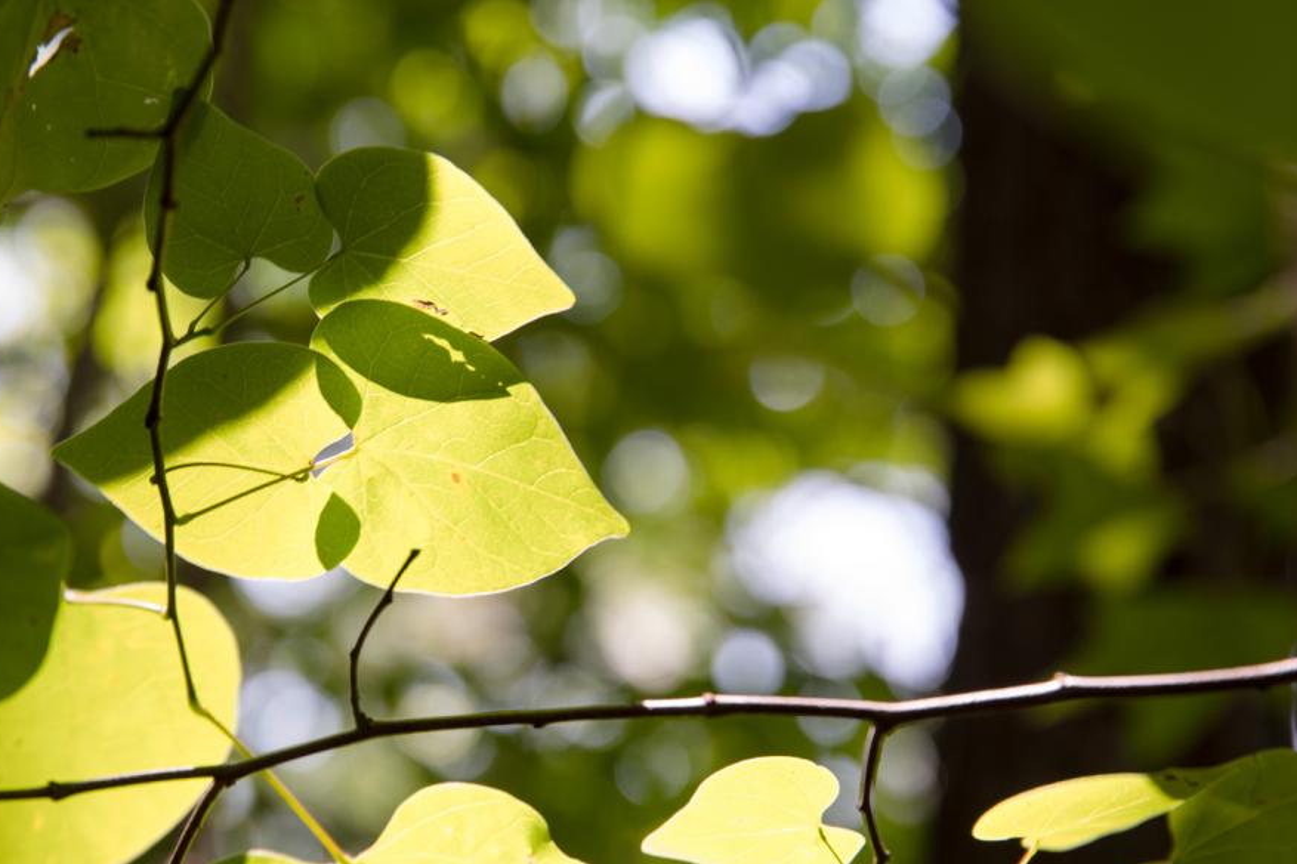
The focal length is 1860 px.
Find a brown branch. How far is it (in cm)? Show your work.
Pixel: (361, 641)
Opposite edges: (352, 727), (407, 554)
Apparent size = √((407 − 352)² + (727 − 554)²) = 182 px
Real size ≈ 2.9 cm
Distance from the camera = focal length × real size ÷ apparent size = 1860 × 2.9 ÷ 182 = 29.6 cm
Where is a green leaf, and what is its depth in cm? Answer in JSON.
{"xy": [30, 746], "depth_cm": 35.6}
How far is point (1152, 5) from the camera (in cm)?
16.3
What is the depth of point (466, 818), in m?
0.323
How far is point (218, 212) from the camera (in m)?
0.310
